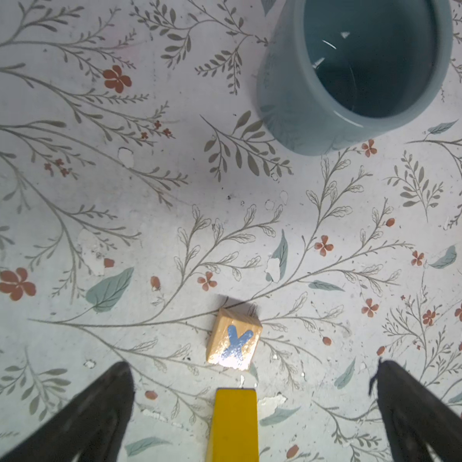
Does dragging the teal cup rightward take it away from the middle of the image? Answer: yes
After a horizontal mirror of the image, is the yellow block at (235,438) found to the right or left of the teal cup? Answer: right
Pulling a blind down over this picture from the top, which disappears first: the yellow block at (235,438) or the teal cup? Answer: the teal cup
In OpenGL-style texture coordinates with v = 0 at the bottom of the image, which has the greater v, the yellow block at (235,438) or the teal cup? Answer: the teal cup
